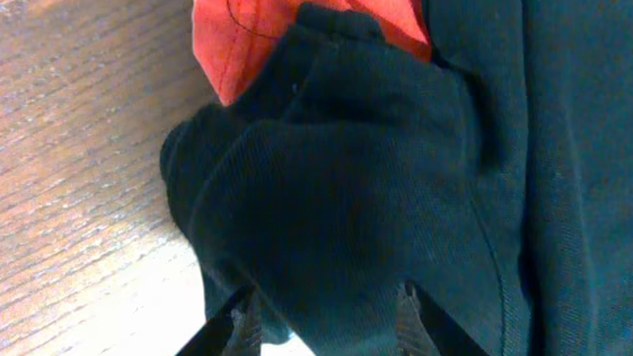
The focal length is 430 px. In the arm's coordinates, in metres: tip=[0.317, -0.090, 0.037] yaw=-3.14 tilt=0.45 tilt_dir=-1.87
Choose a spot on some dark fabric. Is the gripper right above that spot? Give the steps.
Dark fabric: pixel (518, 172)
Where the gripper would land: (322, 312)
Offset right in the picture: about 0.064 m
Offset up in the picture: about 0.032 m
Picture right, in the arm's axes = (cos(yaw), sin(yaw)) = (cos(-3.14), sin(-3.14)) = (-1.000, -0.002)
Picture up, in the arm's axes = (-sin(yaw), cos(yaw)) = (0.002, -1.000)
Move = offset right * picture right + offset up * picture up = 0.064 * (-1.000, -0.002) + 0.032 * (0.002, -1.000) = (-0.064, -0.032) m
Target = tip + move = (0.317, -0.090) + (-0.064, -0.032) = (0.253, -0.122) m
Length of the move = sqrt((-0.064)^2 + (-0.032)^2) = 0.072 m
Lined up (within 0.02 m)? 0.072 >= 0.02, so no
